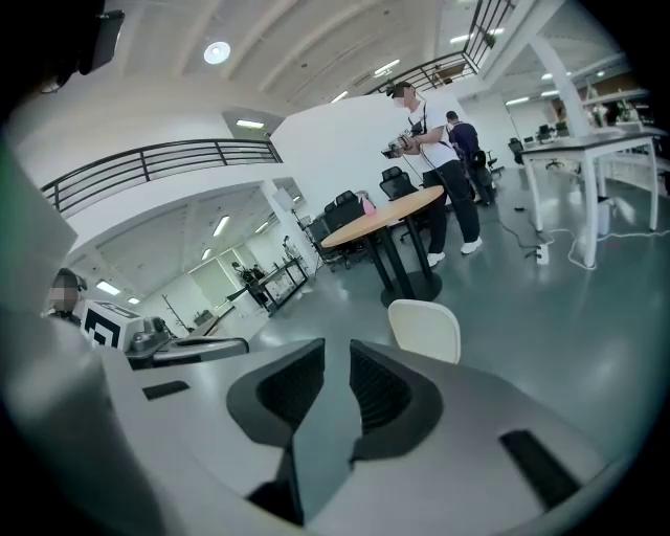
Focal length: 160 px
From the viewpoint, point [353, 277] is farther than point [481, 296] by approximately 1.39 m.
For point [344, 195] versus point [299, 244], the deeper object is point [299, 244].
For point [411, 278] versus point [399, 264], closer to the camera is point [399, 264].
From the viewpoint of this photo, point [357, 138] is 2.53 m away.
